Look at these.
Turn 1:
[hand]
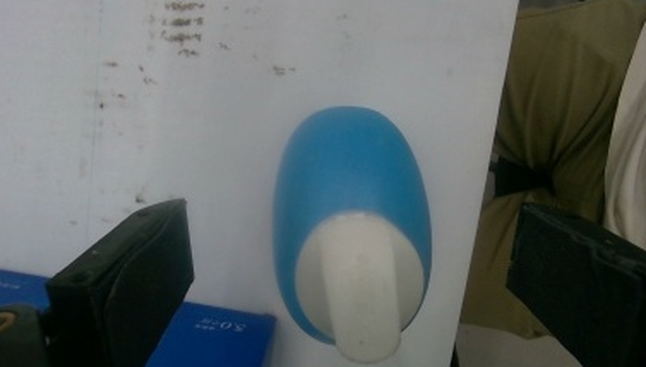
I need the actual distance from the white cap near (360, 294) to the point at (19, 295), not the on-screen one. 28.3 cm.
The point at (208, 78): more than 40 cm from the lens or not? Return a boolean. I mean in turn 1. False
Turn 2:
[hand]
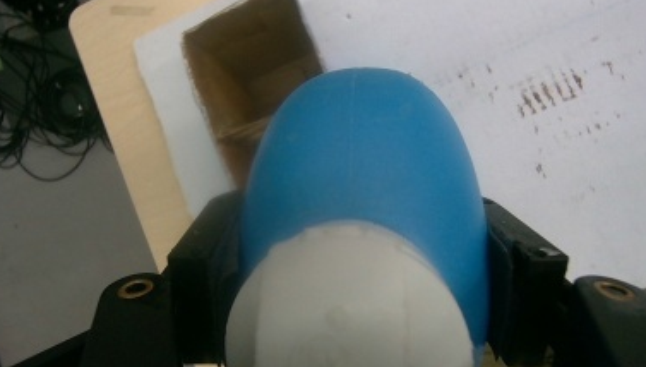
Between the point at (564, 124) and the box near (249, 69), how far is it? 35.9 cm.
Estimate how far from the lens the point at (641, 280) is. 41.5 cm.
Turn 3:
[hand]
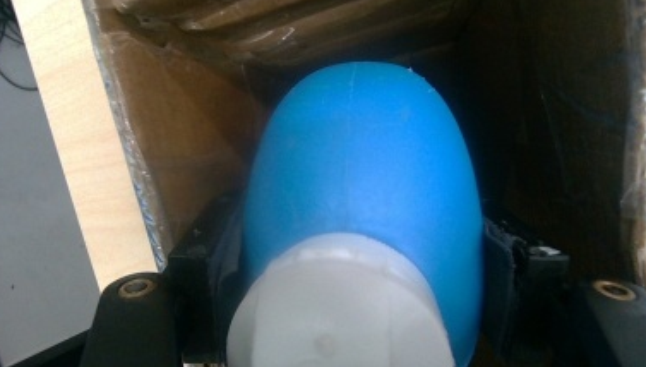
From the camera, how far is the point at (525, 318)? 7.8 cm.
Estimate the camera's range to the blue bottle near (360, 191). 7.5 cm.
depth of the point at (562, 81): 8.6 cm.
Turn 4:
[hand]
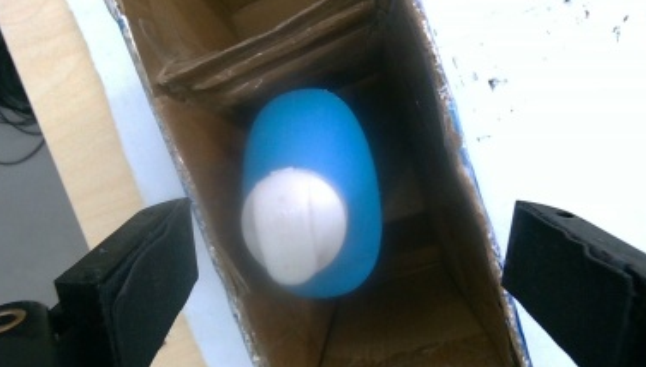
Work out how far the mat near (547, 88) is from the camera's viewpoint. 28.0 cm.
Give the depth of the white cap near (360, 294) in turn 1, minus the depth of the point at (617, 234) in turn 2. -33.1 cm.
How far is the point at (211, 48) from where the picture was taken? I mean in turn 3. 12.5 cm.
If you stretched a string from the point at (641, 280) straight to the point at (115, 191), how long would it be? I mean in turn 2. 129.1 cm.
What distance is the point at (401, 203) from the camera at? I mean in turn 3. 7.6 cm.
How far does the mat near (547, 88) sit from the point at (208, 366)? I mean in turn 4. 36.5 cm.
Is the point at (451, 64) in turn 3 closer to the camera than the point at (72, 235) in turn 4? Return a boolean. True
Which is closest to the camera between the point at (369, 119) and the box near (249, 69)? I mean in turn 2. The point at (369, 119).
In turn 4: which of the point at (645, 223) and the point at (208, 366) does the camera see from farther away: The point at (208, 366).
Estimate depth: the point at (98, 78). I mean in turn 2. 51.5 cm.
